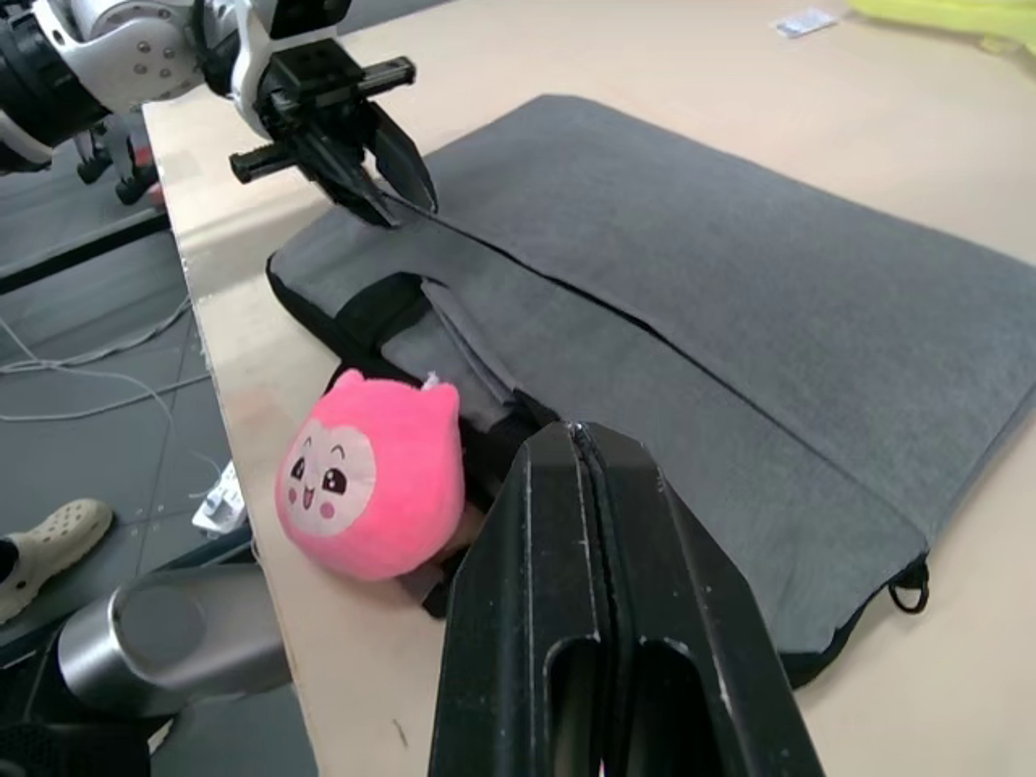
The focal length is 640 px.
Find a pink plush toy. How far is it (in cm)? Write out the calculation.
Pixel: (373, 473)
Opposite edges: (358, 576), (386, 381)
Size in pixels = √((386 − 358)² + (576 − 381)²) = 197 px
True size ≈ 8.1 cm
Depth = focal length × true size ÷ size in pixels = 640 × 8.1 ÷ 197 = 26.3 cm
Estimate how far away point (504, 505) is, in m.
0.07
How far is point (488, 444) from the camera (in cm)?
26.9
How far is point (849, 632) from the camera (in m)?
0.21
